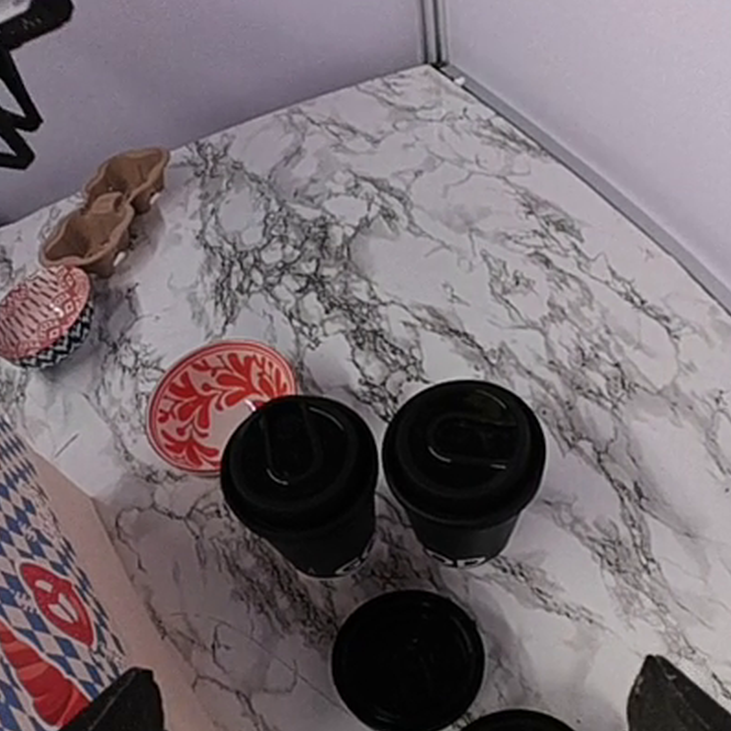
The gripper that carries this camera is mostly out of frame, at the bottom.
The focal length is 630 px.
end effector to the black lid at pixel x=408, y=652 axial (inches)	7.5
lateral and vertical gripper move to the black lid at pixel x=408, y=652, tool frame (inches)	right: 0.4 and down: 8.4
